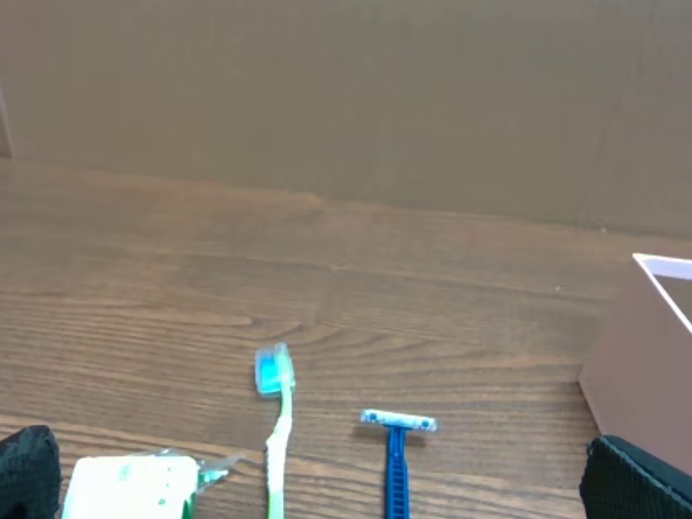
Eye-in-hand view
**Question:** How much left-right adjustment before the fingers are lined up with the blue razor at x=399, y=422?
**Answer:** 0.043 m to the right

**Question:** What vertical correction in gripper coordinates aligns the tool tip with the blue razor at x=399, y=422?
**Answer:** 0.146 m down

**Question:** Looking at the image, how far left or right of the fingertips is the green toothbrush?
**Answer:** 0.032 m to the left

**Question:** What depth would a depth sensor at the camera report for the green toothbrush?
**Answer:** ~0.341 m

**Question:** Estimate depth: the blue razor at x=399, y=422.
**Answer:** ~0.310 m

